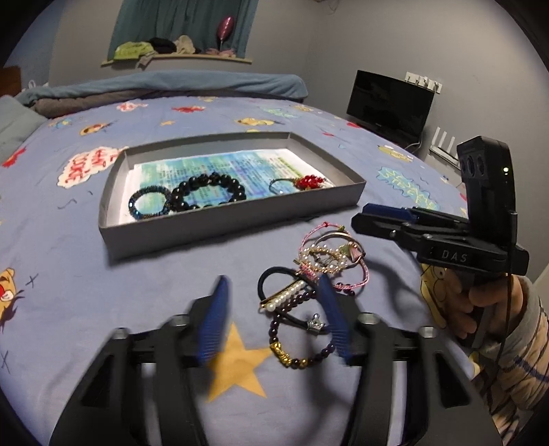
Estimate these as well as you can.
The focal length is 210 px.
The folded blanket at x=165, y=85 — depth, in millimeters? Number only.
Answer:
802
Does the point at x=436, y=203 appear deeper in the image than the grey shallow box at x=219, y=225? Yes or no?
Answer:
yes
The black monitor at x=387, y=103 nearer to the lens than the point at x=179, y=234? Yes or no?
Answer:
no
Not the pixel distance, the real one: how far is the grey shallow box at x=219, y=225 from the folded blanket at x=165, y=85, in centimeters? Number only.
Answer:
106.6
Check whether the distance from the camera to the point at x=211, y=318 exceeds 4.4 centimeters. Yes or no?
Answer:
yes
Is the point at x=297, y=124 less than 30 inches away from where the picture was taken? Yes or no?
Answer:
yes
